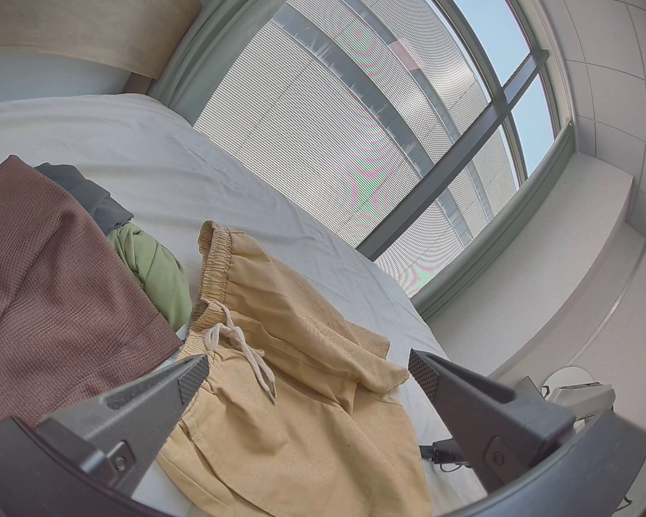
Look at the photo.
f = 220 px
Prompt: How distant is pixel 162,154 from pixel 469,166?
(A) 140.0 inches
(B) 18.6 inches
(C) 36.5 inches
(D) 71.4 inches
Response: (D)

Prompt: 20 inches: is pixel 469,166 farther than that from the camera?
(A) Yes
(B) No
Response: (A)

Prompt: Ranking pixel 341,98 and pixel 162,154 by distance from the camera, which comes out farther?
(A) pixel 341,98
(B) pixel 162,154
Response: (A)

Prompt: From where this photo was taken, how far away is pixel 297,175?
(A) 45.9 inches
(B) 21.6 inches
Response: (A)

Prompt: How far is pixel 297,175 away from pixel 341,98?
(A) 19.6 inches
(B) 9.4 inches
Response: (A)

